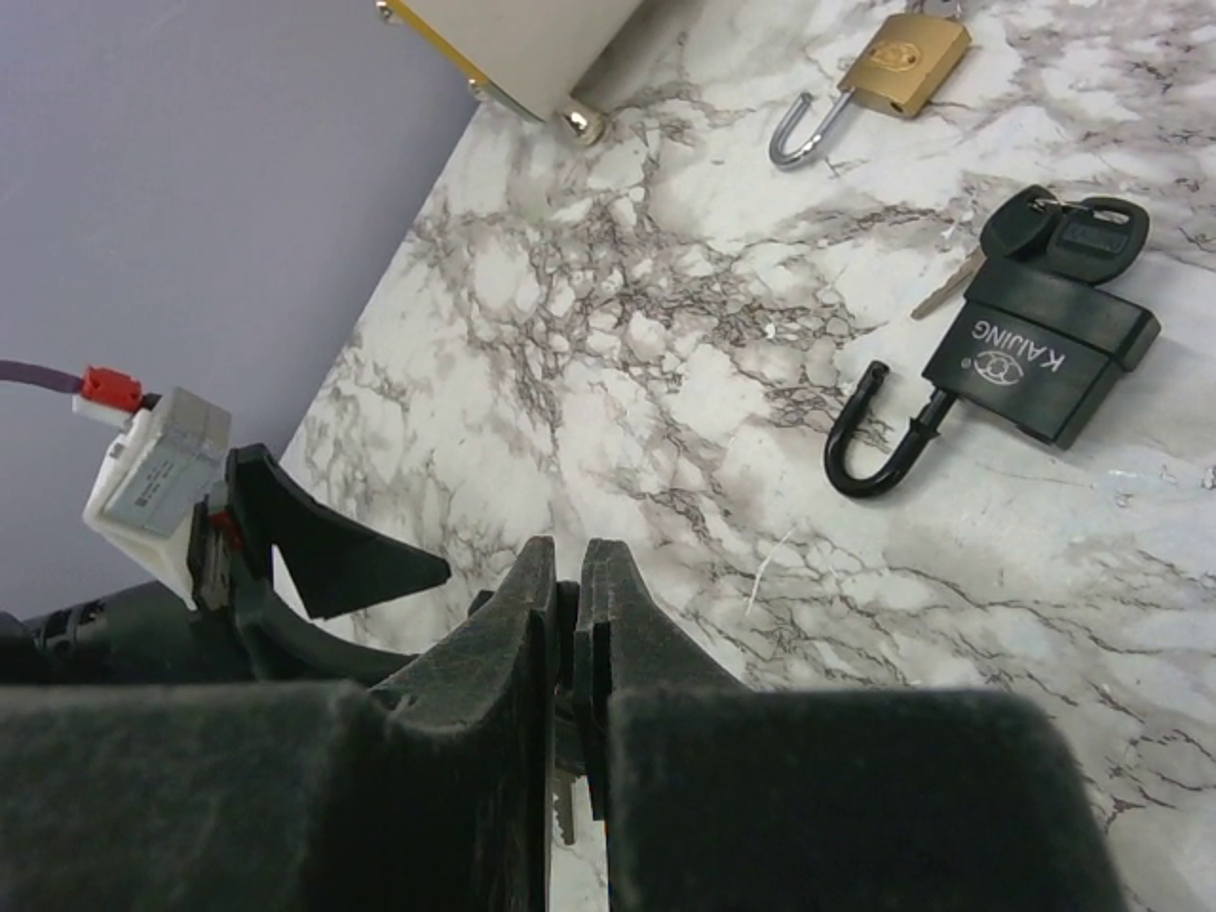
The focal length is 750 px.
[request] the small key at (1099, 236) how wide
[reply] 2.6cm
[request] Tell me how far into the scene the small key at (1099, 236) sits, measured from the camera.
[reply] 24.1cm
[request] whats closer to the camera the black padlock at (1036, 346) or the brass padlock at (918, 48)
[reply] the black padlock
[request] In three-dimensional space, how far apart are the small key at (1099, 236) and the black padlock at (1036, 346)?
[reply] 4.3cm
